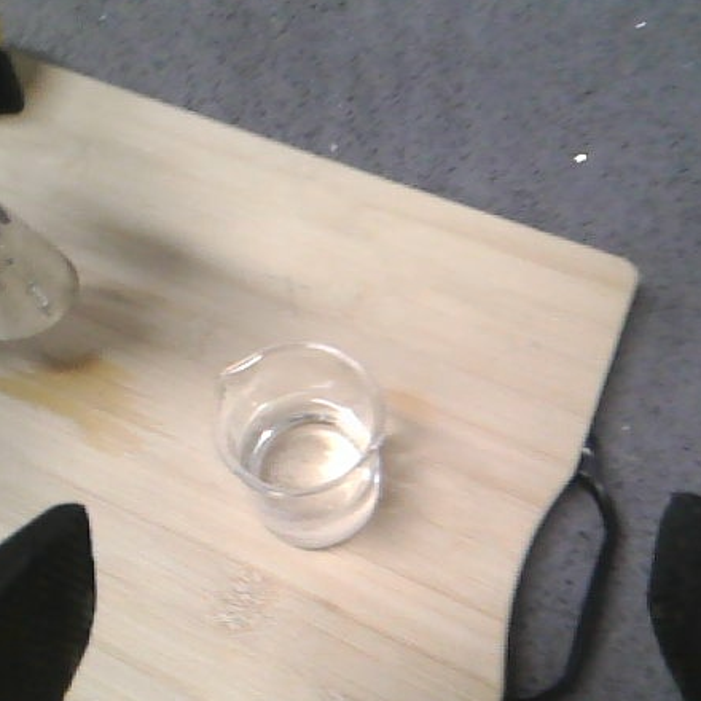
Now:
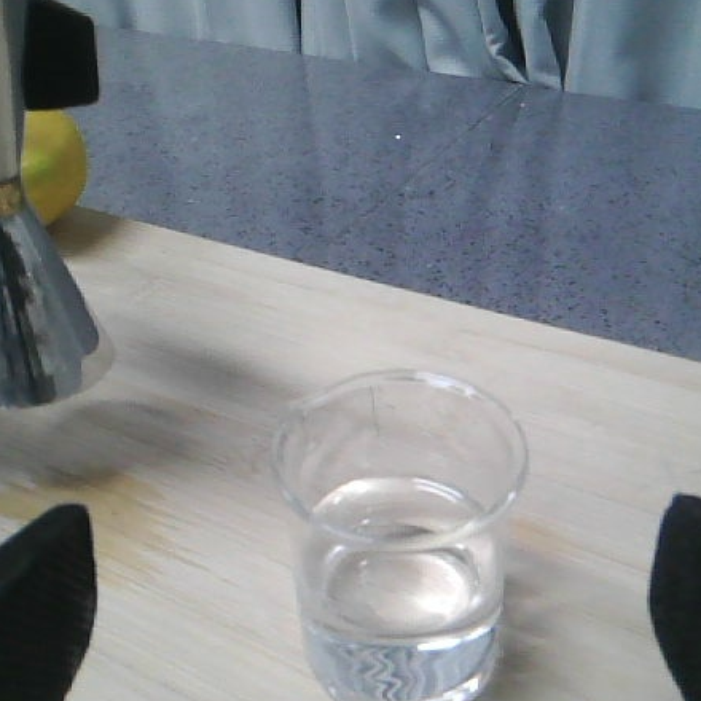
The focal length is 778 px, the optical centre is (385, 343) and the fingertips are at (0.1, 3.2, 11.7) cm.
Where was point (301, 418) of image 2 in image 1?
[230, 379]
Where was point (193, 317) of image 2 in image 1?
[130, 193]
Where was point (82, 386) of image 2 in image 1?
[57, 314]
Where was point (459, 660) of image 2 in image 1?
[352, 504]
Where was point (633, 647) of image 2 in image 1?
[466, 487]
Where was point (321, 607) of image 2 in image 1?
[256, 484]
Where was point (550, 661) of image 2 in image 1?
[412, 499]
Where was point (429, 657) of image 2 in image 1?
[331, 504]
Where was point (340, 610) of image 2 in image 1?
[270, 485]
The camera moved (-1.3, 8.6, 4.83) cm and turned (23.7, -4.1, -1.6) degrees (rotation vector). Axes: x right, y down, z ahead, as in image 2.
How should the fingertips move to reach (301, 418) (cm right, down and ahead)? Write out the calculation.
Match in image 1: (230, 379)
Lens distortion: small
With the camera's turn undone = (230, 379) rotated by (-23.7, 4.1, 1.6) degrees = (268, 721)
Shift in y = 721 - 418 = 303 px
Pixels from centre = 721 - 343 = 378 px
Depth = (focal length · move down - pixels from centre · move ahead) / shift = (778 · 8.6 - 378 · 4.83) / 303 = (6690.8 - 1825.74) / 303 = 4865.06 / 303 = 16.1 cm
Right of the camera = (x - centre x) · depth / focal length = (301 - 385) · 16.1 / 778 = -1.7 cm
Down from the camera = (y - centre y) · depth / focal length = (418 - 343) · 16.1 / 778 = 1.6 cm
From the fingertips = (right, down, depth) - fingertips = (-1.7, 1.6, 16.1) - (0.1, 3.2, 11.7) = (-1.8, -1.6, 4.4) cm
Between the fingers? no
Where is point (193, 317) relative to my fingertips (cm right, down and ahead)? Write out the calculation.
Match in image 1: (130, 193)
Lens distortion: small
With the camera's turn undone = (130, 193) rotated by (-23.7, 4.1, 1.6) degrees = (190, 513)
Shift in y = 513 - 317 = 196 px
Pixels from centre = 513 - 343 = 170 px
Depth = (focal length · move down - pixels from centre · move ahead) / shift = (778 · 8.6 - 170 · 4.83) / 196 = (6690.8 - 821.1) / 196 = 5869.7 / 196 = 29.9 cm
Right of the camera = (x - centre x) · depth / focal length = (193 - 385) · 29.9 / 778 = -7.4 cm
Down from the camera = (y - centre y) · depth / focal length = (317 - 343) · 29.9 / 778 = -1.0 cm
From the fingertips = (right, down, depth) - fingertips = (-7.4, -1.0, 29.9) - (0.1, 3.2, 11.7) = (-7.5, -4.2, 18.2) cm
Between the fingers? no
